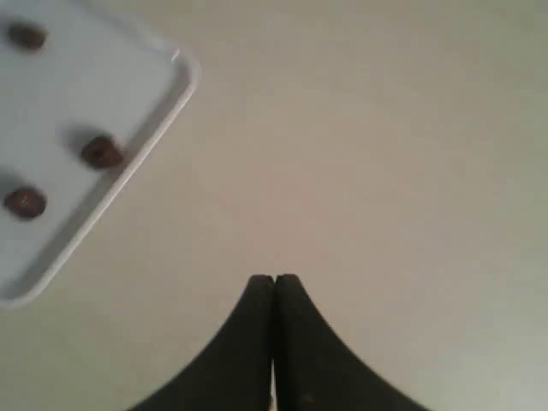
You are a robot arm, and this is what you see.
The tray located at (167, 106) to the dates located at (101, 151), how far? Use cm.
6.6cm.

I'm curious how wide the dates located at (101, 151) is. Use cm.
2.7cm.

